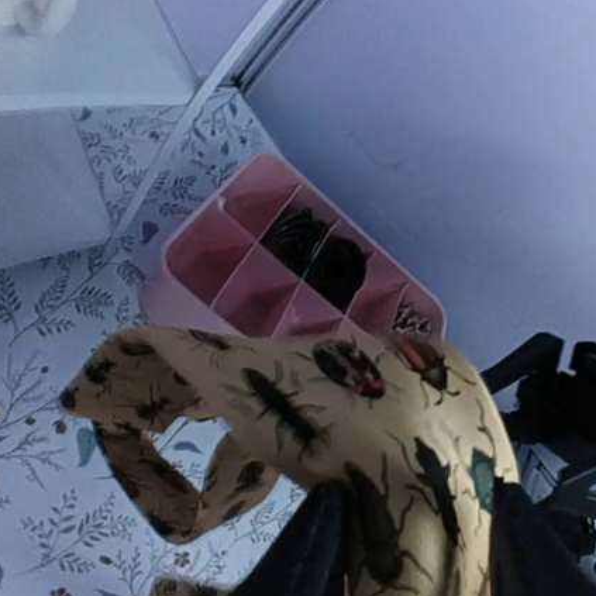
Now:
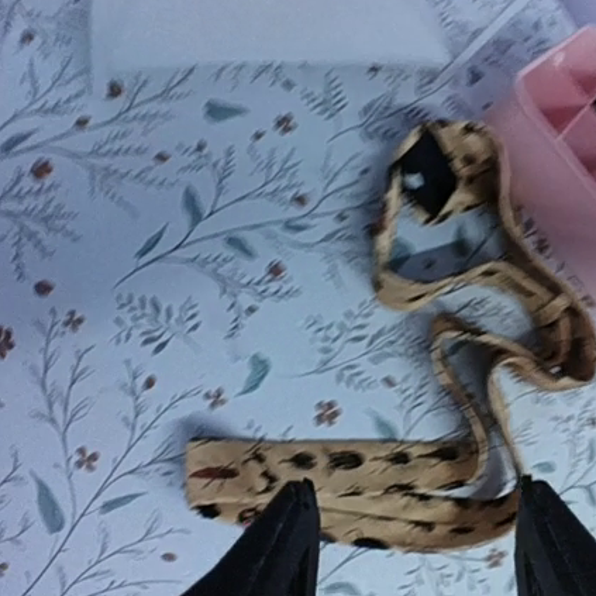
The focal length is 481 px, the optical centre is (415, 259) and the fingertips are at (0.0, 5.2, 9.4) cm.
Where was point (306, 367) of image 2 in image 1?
[32, 563]
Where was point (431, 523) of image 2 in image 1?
out of view
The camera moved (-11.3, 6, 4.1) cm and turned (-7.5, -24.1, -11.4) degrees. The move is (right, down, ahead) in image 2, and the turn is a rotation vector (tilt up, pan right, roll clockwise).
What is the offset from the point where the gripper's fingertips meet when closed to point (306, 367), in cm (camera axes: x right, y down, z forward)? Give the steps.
Match in image 1: (32, 563)
Lens distortion: too large to triangulate
Depth by eye ≈ 28.2 cm
Right of the camera ≈ -6.6 cm
Down from the camera ≈ 6.5 cm
From the fingertips = (right, down, depth) - fingertips = (-6.6, 6.5, 28.2) - (0.0, 5.2, 9.4) = (-6.6, 1.3, 18.8) cm
Between the fingers? no
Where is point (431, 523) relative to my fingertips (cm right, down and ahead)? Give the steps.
Match in image 1: out of view, so can't triangulate
Depth by eye ≈ 27.8 cm
Right of the camera ≈ 1.1 cm
Down from the camera ≈ 17.0 cm
From the fingertips = (right, down, depth) - fingertips = (1.1, 17.0, 27.8) - (0.0, 5.2, 9.4) = (1.1, 11.8, 18.4) cm
Between the fingers? no
